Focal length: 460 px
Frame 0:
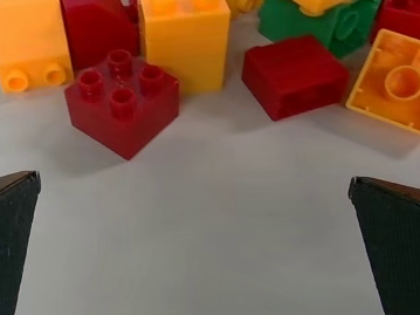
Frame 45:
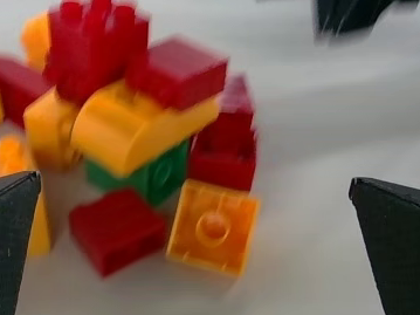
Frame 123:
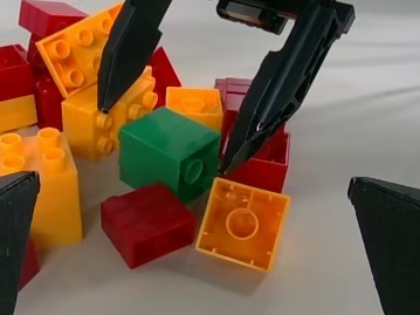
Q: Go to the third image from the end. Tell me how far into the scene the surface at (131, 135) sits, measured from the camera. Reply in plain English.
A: 0.168 m from the camera.
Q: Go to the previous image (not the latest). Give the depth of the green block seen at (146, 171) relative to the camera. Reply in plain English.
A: Estimated at 0.198 m.
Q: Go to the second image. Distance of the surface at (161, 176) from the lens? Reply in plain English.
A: About 0.208 m.
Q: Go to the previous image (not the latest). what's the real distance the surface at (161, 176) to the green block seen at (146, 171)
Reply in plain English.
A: The distance is about 0.011 m.
